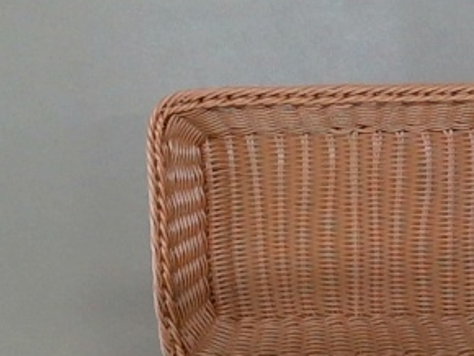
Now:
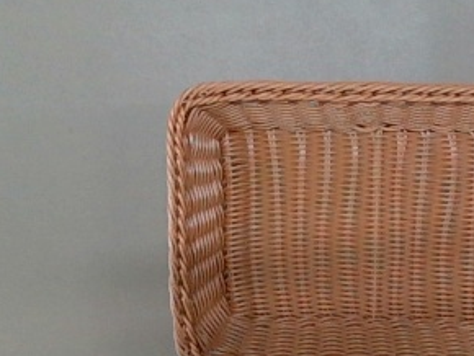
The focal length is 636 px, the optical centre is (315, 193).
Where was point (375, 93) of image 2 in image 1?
[346, 95]
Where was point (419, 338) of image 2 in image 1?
[400, 334]
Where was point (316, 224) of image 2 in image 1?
[296, 226]
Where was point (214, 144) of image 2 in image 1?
[195, 150]
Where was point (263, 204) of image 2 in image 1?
[245, 208]
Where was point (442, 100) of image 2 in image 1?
[412, 100]
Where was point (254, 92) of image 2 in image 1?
[229, 98]
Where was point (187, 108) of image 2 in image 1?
[165, 116]
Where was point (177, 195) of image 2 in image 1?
[158, 200]
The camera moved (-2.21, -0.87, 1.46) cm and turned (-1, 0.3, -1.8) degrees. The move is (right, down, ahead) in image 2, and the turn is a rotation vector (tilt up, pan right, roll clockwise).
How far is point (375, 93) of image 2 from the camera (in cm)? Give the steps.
Match in image 1: (346, 95)
Lens distortion: small
Corrected for the turn = (346, 95) rotated by (1, -0.3, 1.8) degrees = (346, 85)
Disparity in x = 346 - 375 = -29 px
Pixels from centre = 346 - 315 = 31 px
Depth = (focal length * move right - pixels from centre * move ahead) / disparity = (636 * (-2.21) - 31 * 1.46) / (-29) = (-1405.56 - 45.26) / (-29) = -1450.82 / (-29) = 50.0 cm
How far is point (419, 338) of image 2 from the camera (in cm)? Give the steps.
Match in image 1: (400, 334)
Lens distortion: small
Corrected for the turn = (400, 334) rotated by (1, -0.3, 1.8) degrees = (392, 325)
Disparity in x = 392 - 419 = -27 px
Pixels from centre = 392 - 315 = 77 px
Depth = (focal length * move right - pixels from centre * move ahead) / disparity = (636 * (-2.21) - 77 * 1.46) / (-27) = (-1405.56 - 112.42) / (-27) = -1517.98 / (-27) = 56.2 cm
